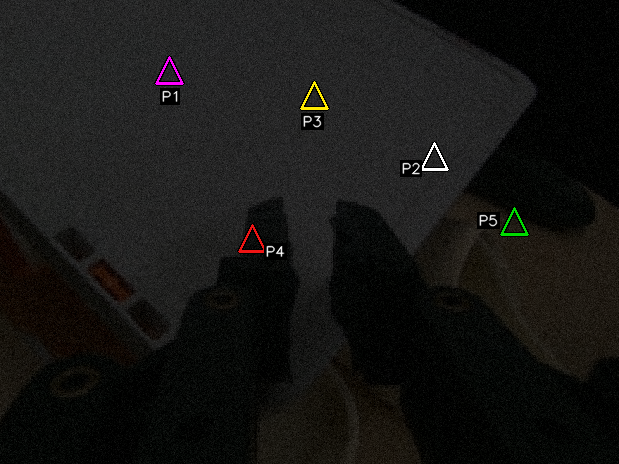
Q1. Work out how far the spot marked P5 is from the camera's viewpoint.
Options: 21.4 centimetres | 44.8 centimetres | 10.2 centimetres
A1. 44.8 centimetres

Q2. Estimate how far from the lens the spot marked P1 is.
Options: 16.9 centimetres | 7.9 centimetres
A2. 16.9 centimetres

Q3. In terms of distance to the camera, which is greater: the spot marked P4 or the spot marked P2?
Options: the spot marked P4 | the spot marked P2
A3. the spot marked P2

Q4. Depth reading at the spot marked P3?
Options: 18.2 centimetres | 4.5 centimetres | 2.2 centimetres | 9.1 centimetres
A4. 18.2 centimetres

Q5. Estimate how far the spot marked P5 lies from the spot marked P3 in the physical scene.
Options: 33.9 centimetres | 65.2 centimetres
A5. 33.9 centimetres

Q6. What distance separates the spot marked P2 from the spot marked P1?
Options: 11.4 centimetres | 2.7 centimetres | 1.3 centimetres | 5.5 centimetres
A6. 11.4 centimetres

